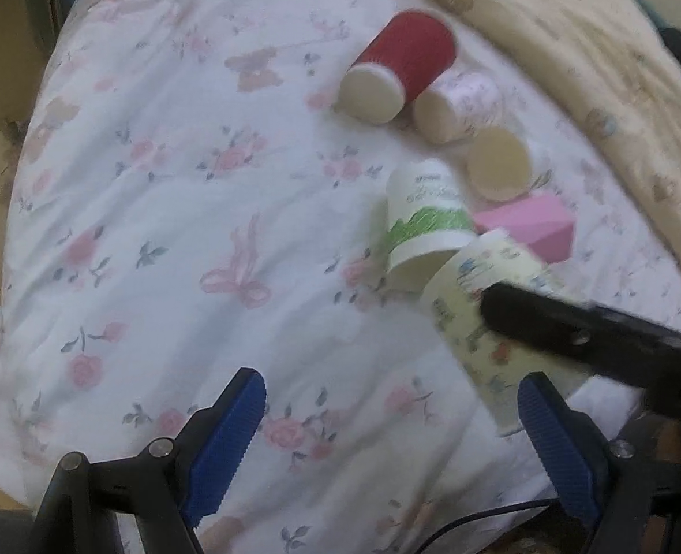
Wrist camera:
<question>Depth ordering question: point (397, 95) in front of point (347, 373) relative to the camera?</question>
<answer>no</answer>
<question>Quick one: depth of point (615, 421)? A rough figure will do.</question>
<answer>roughly 25cm</answer>
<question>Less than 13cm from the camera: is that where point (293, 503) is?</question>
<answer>no</answer>
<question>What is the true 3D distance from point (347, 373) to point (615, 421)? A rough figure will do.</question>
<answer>roughly 27cm</answer>
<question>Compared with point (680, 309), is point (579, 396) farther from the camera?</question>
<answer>no</answer>
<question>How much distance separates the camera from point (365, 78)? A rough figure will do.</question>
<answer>roughly 26cm</answer>
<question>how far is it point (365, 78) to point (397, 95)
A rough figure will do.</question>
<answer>roughly 3cm</answer>
